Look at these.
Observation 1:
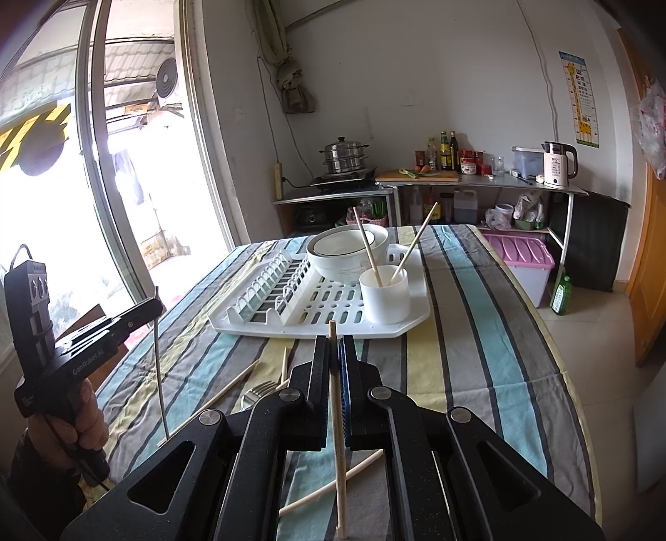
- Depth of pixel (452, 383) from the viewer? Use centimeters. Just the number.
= 25.2
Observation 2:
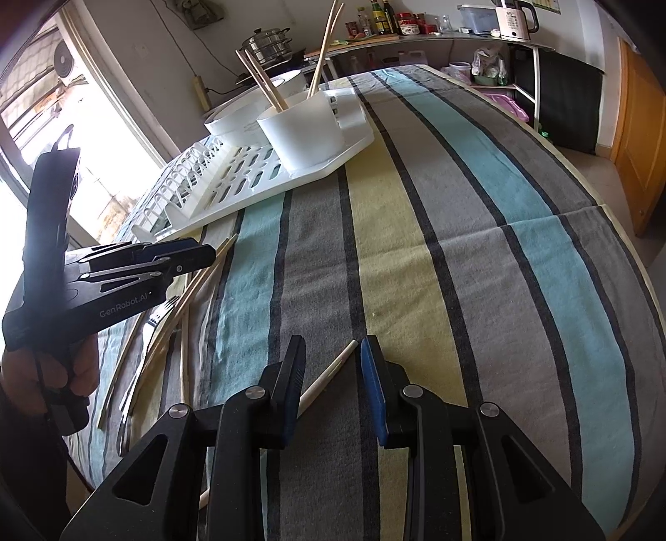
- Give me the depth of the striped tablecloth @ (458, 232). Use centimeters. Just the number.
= 14.5
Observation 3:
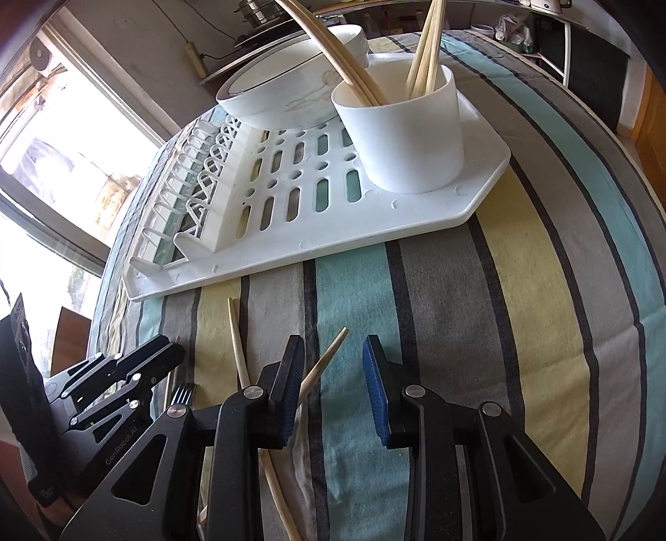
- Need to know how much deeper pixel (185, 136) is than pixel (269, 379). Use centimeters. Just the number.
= 30.8
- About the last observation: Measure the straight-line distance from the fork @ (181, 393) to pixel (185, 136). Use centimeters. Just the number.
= 47.6
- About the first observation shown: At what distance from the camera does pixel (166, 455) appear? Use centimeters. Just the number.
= 4.7
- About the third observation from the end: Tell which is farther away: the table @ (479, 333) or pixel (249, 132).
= pixel (249, 132)
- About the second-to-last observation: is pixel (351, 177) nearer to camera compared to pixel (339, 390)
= No.
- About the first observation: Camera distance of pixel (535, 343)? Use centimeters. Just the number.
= 25.8
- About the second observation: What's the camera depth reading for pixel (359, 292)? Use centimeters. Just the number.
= 14.6
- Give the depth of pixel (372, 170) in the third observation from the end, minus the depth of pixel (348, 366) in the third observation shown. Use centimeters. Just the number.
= 130.5
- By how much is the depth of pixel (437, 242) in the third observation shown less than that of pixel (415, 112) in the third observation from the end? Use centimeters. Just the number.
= 119.4
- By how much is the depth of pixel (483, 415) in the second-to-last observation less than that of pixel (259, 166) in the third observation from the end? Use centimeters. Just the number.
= 129.8
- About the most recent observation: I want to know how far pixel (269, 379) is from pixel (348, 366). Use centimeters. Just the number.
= 5.2
